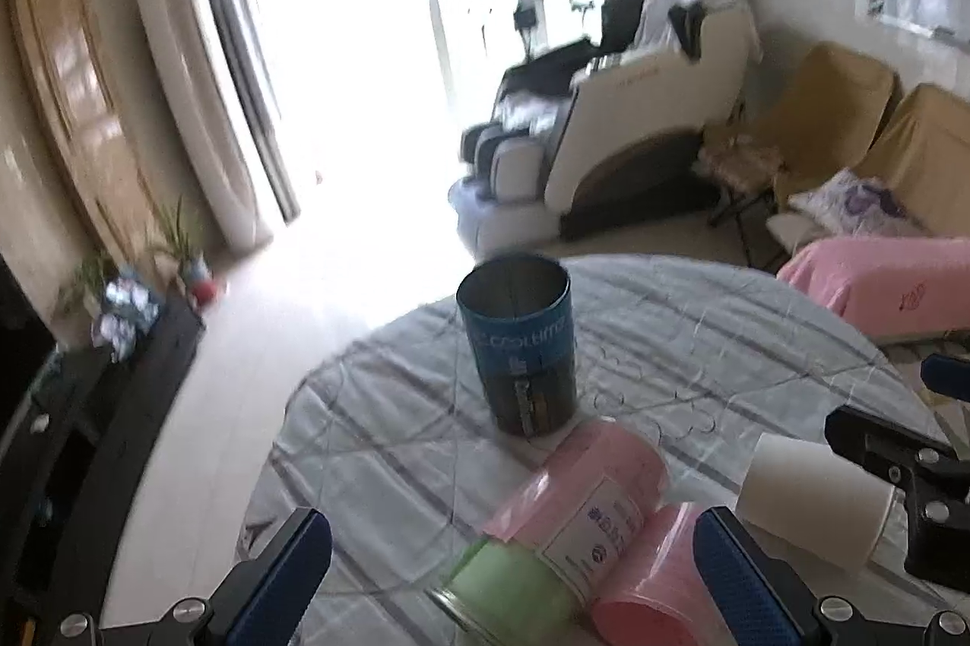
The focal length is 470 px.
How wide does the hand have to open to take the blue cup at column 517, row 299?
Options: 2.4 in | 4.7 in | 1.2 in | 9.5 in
2.4 in
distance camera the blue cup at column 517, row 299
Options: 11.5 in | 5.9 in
11.5 in
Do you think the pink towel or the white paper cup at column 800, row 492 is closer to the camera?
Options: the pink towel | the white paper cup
the white paper cup
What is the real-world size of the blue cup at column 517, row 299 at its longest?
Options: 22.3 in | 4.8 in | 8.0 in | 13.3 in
4.8 in
